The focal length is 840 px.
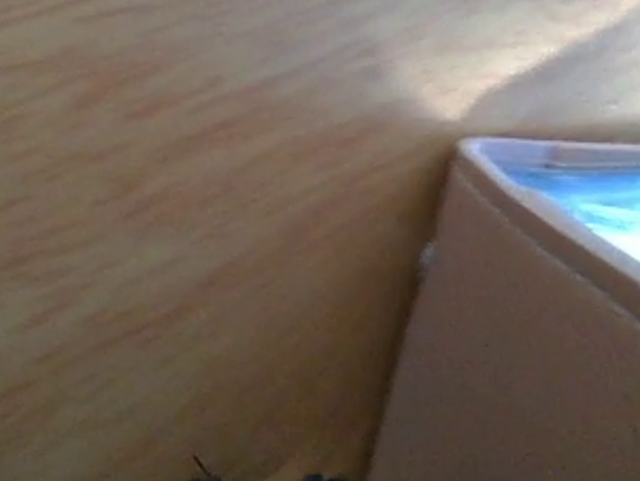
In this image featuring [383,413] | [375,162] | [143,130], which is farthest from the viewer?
[383,413]

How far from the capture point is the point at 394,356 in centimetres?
11.5

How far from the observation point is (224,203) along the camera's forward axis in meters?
0.079

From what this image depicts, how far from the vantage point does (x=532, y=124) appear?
0.385 ft

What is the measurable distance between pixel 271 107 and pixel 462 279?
33 millimetres

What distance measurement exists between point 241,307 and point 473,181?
3.1 cm

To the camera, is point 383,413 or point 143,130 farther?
point 383,413

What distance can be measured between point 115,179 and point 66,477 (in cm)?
3.0

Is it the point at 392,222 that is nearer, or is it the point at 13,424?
the point at 13,424

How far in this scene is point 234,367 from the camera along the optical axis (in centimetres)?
9.1

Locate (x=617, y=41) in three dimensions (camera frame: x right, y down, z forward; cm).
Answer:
(4.4, -3.0, 12.6)

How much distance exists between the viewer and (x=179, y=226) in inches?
3.01

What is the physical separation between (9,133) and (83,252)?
0.043 ft

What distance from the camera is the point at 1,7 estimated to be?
0.056 m

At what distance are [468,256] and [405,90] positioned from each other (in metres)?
0.020

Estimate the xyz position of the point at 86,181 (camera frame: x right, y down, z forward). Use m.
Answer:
(-0.019, -0.005, 0.067)

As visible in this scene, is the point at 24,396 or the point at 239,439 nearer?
the point at 24,396

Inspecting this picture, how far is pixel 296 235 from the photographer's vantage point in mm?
89

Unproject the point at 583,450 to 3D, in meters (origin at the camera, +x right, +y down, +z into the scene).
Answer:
(0.024, 0.019, 0.077)

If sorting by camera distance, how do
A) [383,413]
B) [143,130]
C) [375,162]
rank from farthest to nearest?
[383,413]
[375,162]
[143,130]

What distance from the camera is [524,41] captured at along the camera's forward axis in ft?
0.352

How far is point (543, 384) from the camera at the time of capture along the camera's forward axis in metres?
0.083
